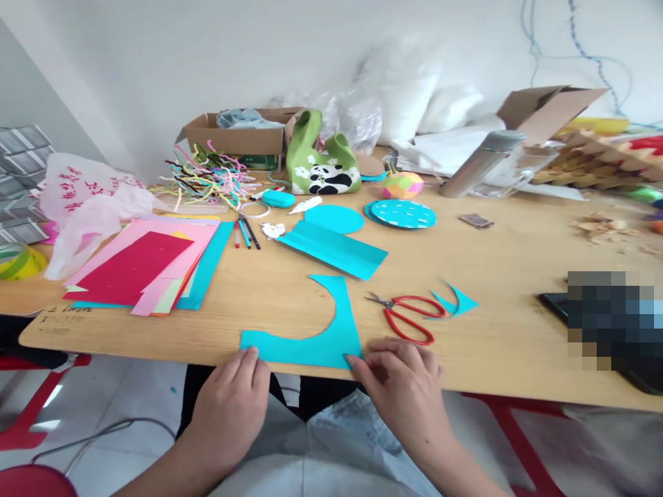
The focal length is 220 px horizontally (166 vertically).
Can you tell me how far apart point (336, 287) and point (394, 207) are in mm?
351

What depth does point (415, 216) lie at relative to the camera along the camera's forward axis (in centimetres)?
62.3

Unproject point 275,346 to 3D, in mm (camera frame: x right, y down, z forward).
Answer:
(-82, 193, 312)

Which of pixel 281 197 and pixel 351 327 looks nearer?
pixel 351 327

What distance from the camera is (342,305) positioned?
15.60 inches

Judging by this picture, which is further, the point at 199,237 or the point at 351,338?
the point at 199,237

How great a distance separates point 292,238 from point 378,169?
488mm

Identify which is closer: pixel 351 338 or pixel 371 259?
pixel 351 338

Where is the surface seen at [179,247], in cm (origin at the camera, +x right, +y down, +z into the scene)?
(-32.8, -0.2, 40.2)

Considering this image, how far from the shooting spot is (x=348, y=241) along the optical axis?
495 mm

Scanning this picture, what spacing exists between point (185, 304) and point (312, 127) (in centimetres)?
66.8

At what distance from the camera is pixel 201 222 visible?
0.482 m

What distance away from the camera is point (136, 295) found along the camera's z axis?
0.310 metres

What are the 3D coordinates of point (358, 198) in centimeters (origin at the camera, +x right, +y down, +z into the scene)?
(6.9, -19.1, 68.3)

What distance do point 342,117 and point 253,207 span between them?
0.572m

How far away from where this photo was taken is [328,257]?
459 mm

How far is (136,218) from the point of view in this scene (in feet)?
1.448

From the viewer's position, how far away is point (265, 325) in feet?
1.082

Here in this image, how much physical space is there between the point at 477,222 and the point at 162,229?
2.507 ft

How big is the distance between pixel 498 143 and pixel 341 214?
39.0cm

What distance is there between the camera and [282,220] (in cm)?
54.3
